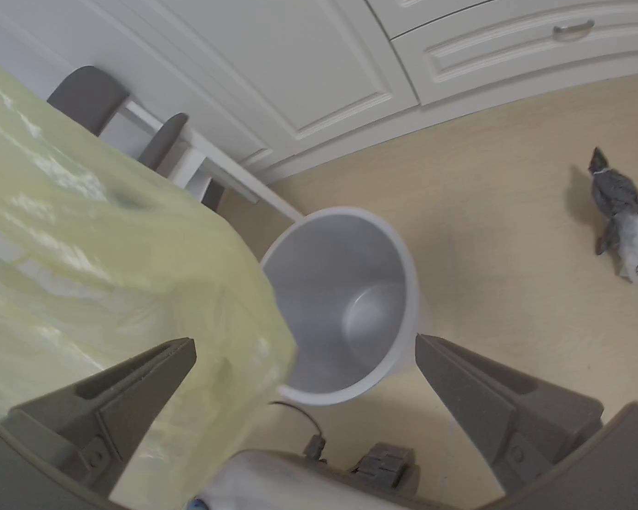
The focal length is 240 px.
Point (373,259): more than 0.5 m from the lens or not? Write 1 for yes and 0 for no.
0
